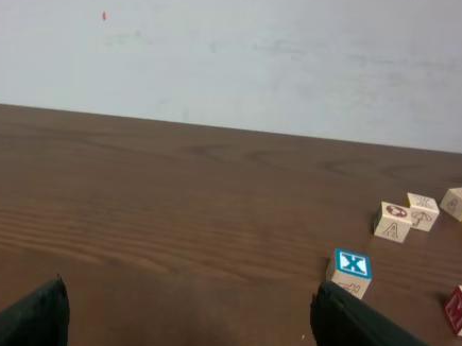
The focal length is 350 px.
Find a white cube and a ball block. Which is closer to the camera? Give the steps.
White cube: at (424, 208), depth ~ 38.5 cm
Ball block: at (348, 272), depth ~ 29.3 cm
Comparison: 29.3 < 38.5
Closer to the camera: ball block
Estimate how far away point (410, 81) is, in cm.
53.7
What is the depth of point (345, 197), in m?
0.447
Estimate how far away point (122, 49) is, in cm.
55.8
